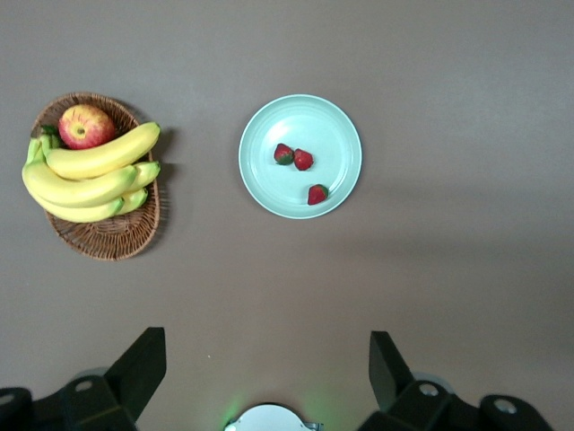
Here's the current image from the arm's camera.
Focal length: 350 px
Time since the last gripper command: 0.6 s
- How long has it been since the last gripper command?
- 0.6 s
- Does the point at x=211, y=384 appear deeper in the image than the plate at x=314, y=117? Return JSON.
- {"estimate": true}
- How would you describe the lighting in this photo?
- The lighting is fairly soft and dim, with mild shadows and a small glare on the plate.
- Need depth of the berries at x=283, y=153 from the camera. I need it in m. Round it. Return JSON.
- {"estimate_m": 0.55}
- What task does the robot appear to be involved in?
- It seems to be sorting or moving fruit between a basket and a plate.
- What's the as-the-crow-flies distance from the berries at x=283, y=153 to the plate at x=314, y=117? I need it in m. Round it. Return JSON.
- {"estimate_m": 0.08}
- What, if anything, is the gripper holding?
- Nothing
- Does the point at x=436, y=397 appear deeper in the image than the point at x=176, y=225? Return JSON.
- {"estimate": false}
